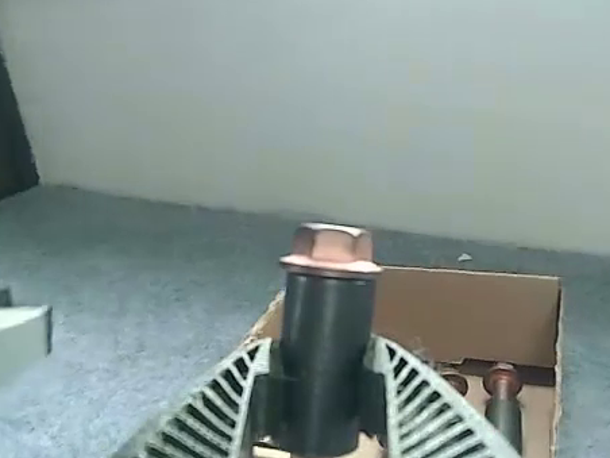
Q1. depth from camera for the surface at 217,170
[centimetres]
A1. Somewhere near 61.6 centimetres.

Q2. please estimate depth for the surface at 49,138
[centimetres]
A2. Depth: 73.3 centimetres.

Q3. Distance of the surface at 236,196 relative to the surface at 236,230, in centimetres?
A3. Around 5.3 centimetres.

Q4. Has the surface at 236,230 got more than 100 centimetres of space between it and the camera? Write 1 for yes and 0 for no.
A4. 0

